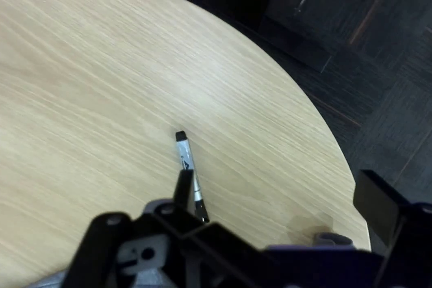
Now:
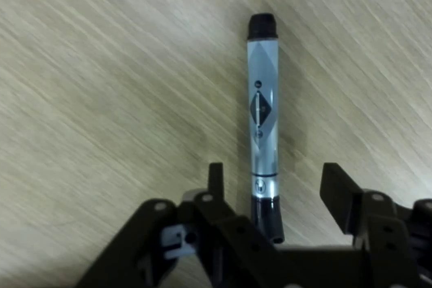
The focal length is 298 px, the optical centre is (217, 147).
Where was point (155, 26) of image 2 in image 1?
[141, 141]
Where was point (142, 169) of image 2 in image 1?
[145, 196]
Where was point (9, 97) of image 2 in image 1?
[92, 176]
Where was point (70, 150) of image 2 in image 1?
[116, 193]
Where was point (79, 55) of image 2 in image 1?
[115, 156]
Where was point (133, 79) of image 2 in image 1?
[136, 161]
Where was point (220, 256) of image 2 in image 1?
on the gripper
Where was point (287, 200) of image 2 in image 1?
[208, 201]
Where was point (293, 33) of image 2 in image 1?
[193, 133]
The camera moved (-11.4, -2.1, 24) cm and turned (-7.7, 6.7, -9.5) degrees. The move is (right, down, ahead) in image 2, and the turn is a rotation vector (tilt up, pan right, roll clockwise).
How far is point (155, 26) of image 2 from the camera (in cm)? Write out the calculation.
Match in image 1: (141, 141)
Lens distortion: small
Corrected for the turn = (141, 141) rotated by (7.7, -6.7, 9.5) degrees = (107, 84)
Shift in y = 84 − 26 = 58 px
Pixels from centre = 84 − 147 = -63 px
Depth = (focal length × move down − pixels from centre × move ahead) ÷ shift = (298 × (-2.1) − (-63) × 24) ÷ 58 = (-625.8 − (-1512)) ÷ 58 = 886.2 ÷ 58 = 15.3 cm
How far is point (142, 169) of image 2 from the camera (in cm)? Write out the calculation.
Match in image 1: (145, 196)
Lens distortion: small
Corrected for the turn = (145, 196) rotated by (7.7, -6.7, 9.5) degrees = (104, 141)
Shift in x = 104 − 142 = -38 px
Pixels from centre = 104 − 217 = -113 px
Depth = (focal length × move right − pixels from centre × move ahead) ÷ shift = (298 × (-11.4) − (-113) × 24) ÷ (-38) = (-3397.2 − (-2712)) ÷ (-38) = -685.2 ÷ (-38) = 18.0 cm
